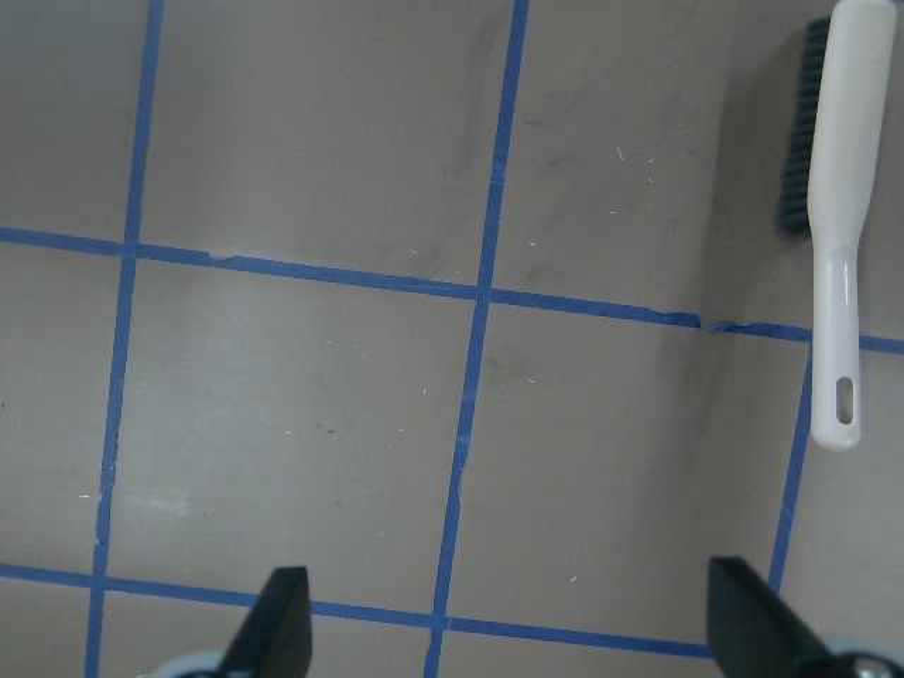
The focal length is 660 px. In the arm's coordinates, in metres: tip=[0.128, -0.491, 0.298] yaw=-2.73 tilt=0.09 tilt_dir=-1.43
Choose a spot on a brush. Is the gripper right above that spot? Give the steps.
Brush: pixel (834, 149)
Where the gripper would land: (466, 417)
Error right in the picture ≈ 0.225 m
Error up in the picture ≈ 0.166 m
Picture right, in the arm's axes = (cos(yaw), sin(yaw)) = (cos(-2.73), sin(-2.73)) = (-0.916, -0.400)
Picture up, in the arm's axes = (-sin(yaw), cos(yaw)) = (0.400, -0.916)
Move = error right × picture right + error up × picture up = 0.225 × (-0.916, -0.400) + 0.166 × (0.400, -0.916) = (-0.140, -0.242) m
New position = tip + move = (0.128, -0.491) + (-0.140, -0.242) = (-0.012, -0.733) m
Distance to move = √((-0.140)² + (-0.242)²) = 0.280 m
Lined up (within 0.02 m)? 0.280 ≥ 0.02, so no
